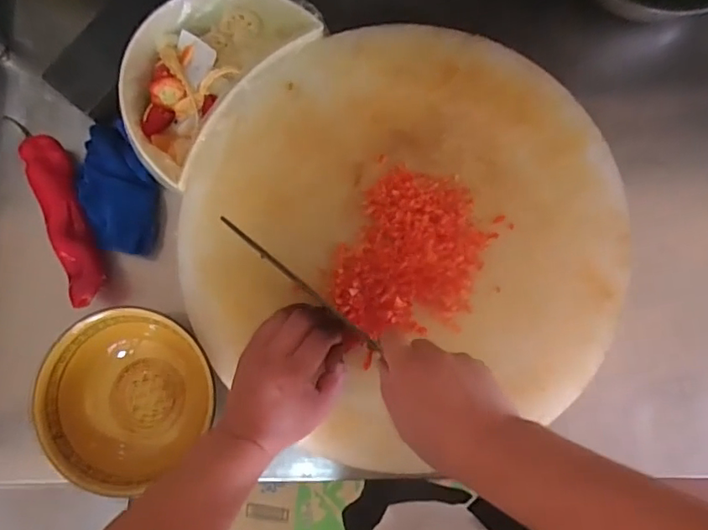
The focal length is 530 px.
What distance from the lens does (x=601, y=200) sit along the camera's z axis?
1.799 ft

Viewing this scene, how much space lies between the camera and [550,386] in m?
0.533

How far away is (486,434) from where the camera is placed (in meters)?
0.369

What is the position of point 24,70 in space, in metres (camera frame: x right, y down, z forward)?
(-0.432, -0.256, 0.698)

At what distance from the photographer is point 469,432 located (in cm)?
37.7

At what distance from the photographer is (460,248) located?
21.46 inches

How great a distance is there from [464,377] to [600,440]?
294mm

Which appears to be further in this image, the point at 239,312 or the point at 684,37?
the point at 684,37

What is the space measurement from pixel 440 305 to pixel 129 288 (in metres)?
0.379

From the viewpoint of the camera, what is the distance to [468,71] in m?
0.584

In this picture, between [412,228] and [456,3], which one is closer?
[412,228]

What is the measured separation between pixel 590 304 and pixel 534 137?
18.2cm

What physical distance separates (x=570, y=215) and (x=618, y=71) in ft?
0.853

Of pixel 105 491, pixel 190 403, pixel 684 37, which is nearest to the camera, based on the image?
pixel 105 491

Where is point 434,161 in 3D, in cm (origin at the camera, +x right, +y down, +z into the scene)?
(8.5, -11.0, 56.8)

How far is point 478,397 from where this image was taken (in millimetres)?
390

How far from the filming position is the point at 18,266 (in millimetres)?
685

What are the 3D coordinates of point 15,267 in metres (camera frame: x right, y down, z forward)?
(-0.434, 0.004, 0.682)

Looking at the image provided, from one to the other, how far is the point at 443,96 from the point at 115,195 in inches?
14.96

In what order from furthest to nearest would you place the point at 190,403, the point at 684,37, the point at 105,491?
the point at 684,37 → the point at 190,403 → the point at 105,491

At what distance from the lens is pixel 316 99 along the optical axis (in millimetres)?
570

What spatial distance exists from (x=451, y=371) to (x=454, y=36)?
1.259ft

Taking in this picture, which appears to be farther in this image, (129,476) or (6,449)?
(6,449)
